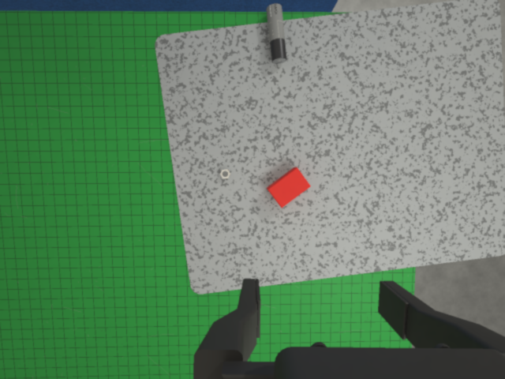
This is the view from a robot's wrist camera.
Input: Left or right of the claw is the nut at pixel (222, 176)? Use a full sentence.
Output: For alignment with the nut at pixel (222, 176), the direction of travel is left.
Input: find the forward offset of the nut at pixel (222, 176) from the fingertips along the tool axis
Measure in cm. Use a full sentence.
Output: Along where the gripper points, the separation between its tips and the nut at pixel (222, 176) is 25.4 centimeters.
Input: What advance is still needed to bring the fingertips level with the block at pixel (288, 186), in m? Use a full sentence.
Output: In the pointing direction, the distance still to close between the jaws and the block at pixel (288, 186) is 0.236 meters.
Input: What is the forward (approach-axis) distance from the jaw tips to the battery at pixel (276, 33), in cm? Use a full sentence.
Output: The fingertips would draw level with the battery at pixel (276, 33) after a forward move of 24.0 centimeters.
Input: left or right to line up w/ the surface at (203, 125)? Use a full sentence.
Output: For alignment with the surface at (203, 125), the direction of travel is left.
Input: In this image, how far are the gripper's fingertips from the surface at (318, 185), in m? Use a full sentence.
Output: The distance from the fingertips to the surface at (318, 185) is 0.274 meters.
